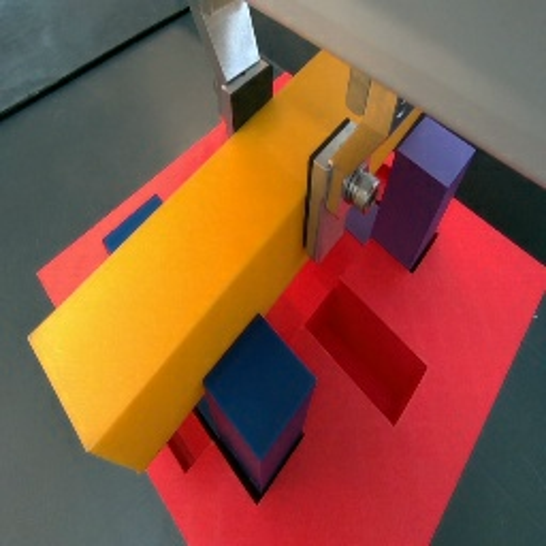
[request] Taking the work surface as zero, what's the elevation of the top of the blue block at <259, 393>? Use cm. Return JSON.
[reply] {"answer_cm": 10.9}
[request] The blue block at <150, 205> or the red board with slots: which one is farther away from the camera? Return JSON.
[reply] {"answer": "red board with slots"}
